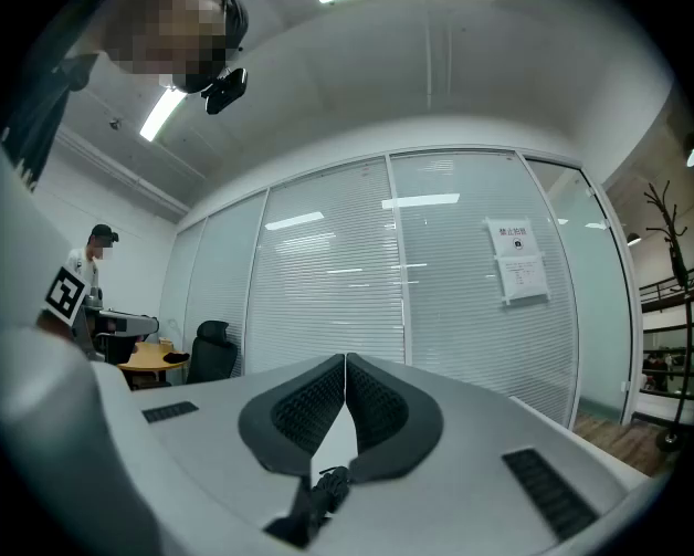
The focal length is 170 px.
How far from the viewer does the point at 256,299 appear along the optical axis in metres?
1.066

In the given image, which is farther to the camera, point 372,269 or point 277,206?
point 277,206

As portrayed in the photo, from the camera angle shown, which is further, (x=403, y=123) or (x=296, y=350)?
(x=403, y=123)

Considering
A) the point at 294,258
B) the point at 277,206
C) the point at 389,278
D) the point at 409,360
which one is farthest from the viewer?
the point at 277,206

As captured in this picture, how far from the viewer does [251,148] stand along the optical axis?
171.3 cm

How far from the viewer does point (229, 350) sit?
0.940m

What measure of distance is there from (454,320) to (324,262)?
756 mm

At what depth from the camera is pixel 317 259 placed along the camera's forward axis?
0.995 m

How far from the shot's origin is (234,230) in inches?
52.17

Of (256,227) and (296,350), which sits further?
(256,227)

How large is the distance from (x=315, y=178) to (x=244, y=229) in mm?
732

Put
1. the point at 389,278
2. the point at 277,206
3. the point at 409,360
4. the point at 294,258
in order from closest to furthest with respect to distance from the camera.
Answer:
the point at 409,360 < the point at 389,278 < the point at 294,258 < the point at 277,206

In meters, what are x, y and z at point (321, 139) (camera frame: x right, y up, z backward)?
(-0.246, 1.292, -1.298)

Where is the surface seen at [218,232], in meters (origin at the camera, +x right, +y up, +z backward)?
(-1.292, 0.452, -1.417)

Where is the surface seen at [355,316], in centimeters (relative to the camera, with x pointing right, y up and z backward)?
(4.2, -19.9, -84.9)

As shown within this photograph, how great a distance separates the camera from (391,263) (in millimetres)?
858

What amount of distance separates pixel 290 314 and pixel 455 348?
90.3 centimetres

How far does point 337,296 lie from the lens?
90.3 cm

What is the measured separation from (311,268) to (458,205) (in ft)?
3.096

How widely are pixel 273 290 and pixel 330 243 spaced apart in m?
0.479

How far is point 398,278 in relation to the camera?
0.830 metres

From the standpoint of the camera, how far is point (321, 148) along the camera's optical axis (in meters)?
1.255

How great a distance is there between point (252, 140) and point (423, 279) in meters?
2.689
